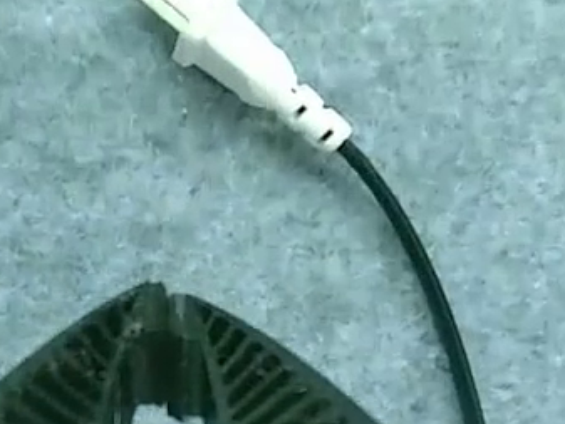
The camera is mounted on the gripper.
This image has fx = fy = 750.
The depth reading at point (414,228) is 16.5 centimeters.
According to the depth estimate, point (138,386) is 11.0 centimeters from the camera.
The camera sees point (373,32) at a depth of 16.5 centimeters.
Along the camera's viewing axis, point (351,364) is 16.3 centimeters out.
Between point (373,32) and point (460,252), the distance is 5.1 centimeters.
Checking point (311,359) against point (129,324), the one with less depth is point (129,324).
